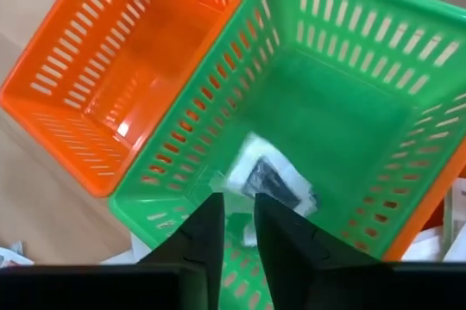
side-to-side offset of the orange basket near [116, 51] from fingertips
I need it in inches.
left 3.4 inches
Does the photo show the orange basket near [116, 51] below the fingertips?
no
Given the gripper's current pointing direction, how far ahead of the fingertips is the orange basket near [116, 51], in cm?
13.3 centimetres
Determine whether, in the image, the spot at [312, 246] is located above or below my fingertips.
below
